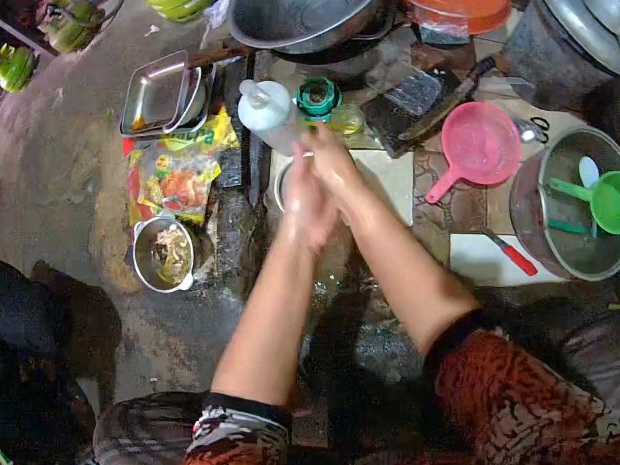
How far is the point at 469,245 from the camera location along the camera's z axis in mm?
737

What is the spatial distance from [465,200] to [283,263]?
54.3 centimetres

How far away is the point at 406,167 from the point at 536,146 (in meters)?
0.37

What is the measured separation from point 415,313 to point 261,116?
43.0cm

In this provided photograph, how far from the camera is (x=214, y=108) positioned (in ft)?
2.32

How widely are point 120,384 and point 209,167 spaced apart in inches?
28.70

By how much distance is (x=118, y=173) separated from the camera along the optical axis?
77.7 cm

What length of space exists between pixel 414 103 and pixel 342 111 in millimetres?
181

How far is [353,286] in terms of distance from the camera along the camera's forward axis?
76.7 centimetres

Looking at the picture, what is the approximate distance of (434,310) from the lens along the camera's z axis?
319mm

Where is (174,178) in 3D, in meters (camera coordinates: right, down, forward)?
(-0.346, -0.133, 0.716)

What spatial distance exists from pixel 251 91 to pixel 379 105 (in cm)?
35.2

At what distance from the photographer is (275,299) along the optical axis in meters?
0.36

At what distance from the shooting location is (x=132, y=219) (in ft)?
2.48

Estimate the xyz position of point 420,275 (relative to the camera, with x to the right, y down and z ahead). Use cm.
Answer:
(12.5, 4.9, 33.3)

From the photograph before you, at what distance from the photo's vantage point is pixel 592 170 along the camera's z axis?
473mm

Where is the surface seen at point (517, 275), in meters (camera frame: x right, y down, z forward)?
(0.533, 0.114, 0.660)

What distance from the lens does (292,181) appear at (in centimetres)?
39.6
